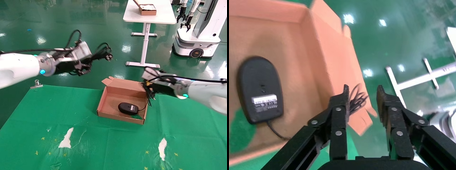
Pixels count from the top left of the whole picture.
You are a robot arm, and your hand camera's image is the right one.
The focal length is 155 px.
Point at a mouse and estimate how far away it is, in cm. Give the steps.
Location: (260, 90)
Endpoints: (252, 57), (266, 122)
Size in the image = √((266 - 252)² + (122 - 57)²) = 66 px
True size ≈ 11.8 cm
Distance from the camera = focal length × true size / size in the image = 155 × 11.8 / 66 = 27.7 cm
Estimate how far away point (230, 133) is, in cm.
23.6
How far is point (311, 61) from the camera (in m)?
0.343
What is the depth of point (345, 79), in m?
0.383
